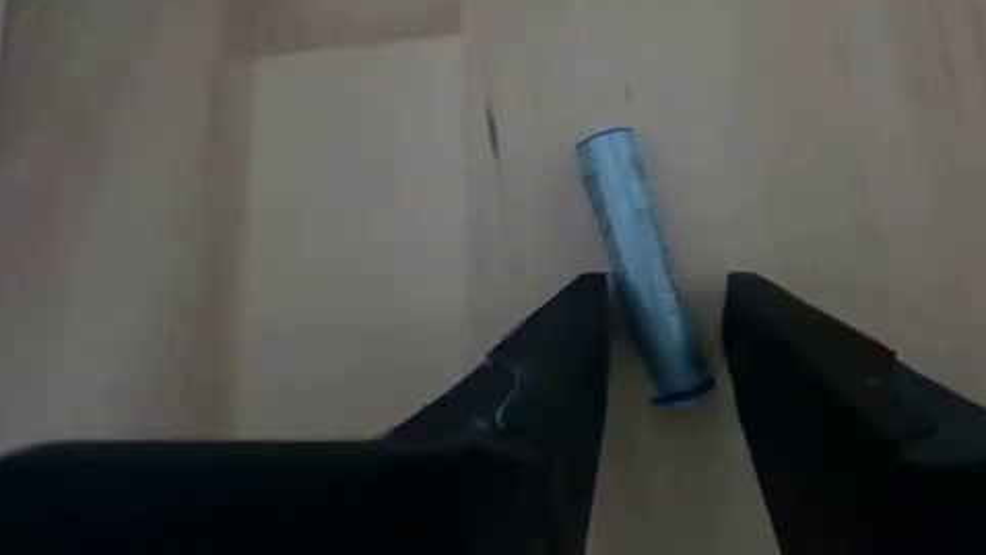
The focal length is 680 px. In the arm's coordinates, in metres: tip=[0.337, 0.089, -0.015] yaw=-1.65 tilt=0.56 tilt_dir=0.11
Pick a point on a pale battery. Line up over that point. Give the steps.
Pale battery: at (640, 260)
Going straight down, the gripper lands at: (661, 302)
Offset right in the picture ≈ -0.003 m
Offset up in the picture ≈ 0.006 m
Picture right, in the arm's axes = (cos(yaw), sin(yaw)) = (cos(-1.65), sin(-1.65)) = (-0.079, -0.997)
Picture up, in the arm's axes = (-sin(yaw), cos(yaw)) = (0.997, -0.079)
Move = offset right * picture right + offset up * picture up = -0.003 * (-0.079, -0.997) + 0.006 * (0.997, -0.079) = (0.006, 0.003) m
Target = tip + move = (0.337, 0.089) + (0.006, 0.003) = (0.343, 0.092) m
Distance to move = sqrt(0.006^2 + 0.003^2) = 0.007 m
Lined up to begin with (within 0.02 m)? 0.007 < 0.02, so yes
